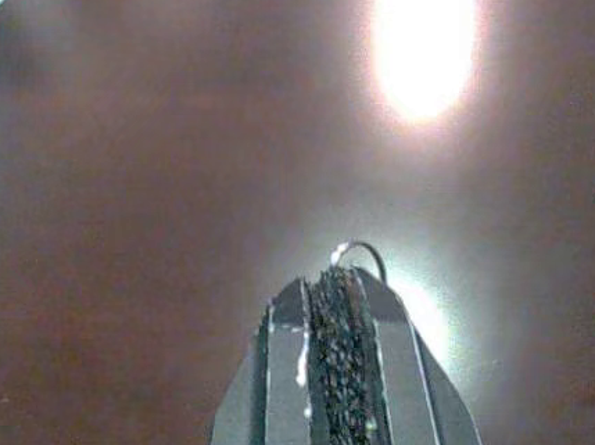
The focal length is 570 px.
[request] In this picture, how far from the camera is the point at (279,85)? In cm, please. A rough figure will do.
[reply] The point at (279,85) sits about 25 cm away.
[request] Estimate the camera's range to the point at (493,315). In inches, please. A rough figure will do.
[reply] Roughly 6 in from the viewpoint.
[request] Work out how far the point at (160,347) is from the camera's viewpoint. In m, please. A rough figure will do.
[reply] About 0.17 m.
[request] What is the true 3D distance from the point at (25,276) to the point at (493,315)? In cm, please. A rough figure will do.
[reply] Around 16 cm, point to point.
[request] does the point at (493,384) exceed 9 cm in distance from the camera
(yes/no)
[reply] yes
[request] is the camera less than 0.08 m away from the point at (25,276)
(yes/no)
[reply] no
